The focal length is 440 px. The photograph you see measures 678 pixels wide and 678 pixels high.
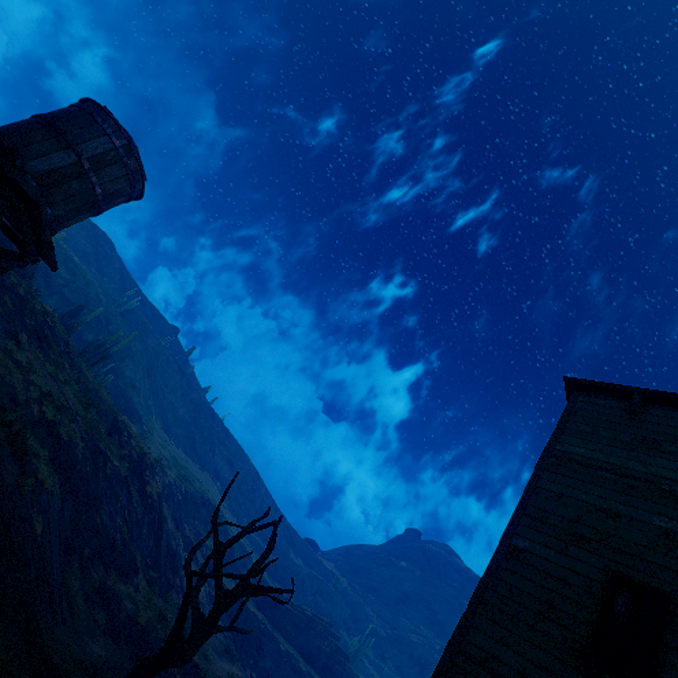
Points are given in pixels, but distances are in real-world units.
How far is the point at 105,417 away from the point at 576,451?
2890 cm

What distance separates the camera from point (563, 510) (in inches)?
302

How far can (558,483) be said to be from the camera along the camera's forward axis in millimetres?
8140

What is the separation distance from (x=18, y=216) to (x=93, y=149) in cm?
238

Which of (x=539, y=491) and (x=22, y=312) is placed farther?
(x=22, y=312)

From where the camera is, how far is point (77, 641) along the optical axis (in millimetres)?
15007

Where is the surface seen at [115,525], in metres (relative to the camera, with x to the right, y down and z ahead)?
(-11.22, 9.37, 22.44)

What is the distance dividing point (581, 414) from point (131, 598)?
848 inches

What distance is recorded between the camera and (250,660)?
1582 inches

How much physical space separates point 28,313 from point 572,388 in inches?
1016

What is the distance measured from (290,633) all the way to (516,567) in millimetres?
50245

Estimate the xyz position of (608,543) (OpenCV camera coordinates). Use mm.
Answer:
(4339, 3272, 6972)

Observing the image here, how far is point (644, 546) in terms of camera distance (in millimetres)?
6758

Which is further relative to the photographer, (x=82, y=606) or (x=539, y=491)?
(x=82, y=606)

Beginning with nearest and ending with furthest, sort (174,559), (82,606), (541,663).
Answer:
1. (541,663)
2. (82,606)
3. (174,559)

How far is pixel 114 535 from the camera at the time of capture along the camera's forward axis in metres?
21.9

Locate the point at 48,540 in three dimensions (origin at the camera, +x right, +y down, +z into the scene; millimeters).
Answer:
(-9394, 6522, 14510)

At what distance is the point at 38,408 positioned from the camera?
750 inches

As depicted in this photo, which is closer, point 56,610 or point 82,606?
point 56,610

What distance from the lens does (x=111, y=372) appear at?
53.2 metres

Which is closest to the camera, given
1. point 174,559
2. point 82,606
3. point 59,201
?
point 59,201

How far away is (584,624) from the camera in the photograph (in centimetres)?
624

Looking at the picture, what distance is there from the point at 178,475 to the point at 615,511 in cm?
4948
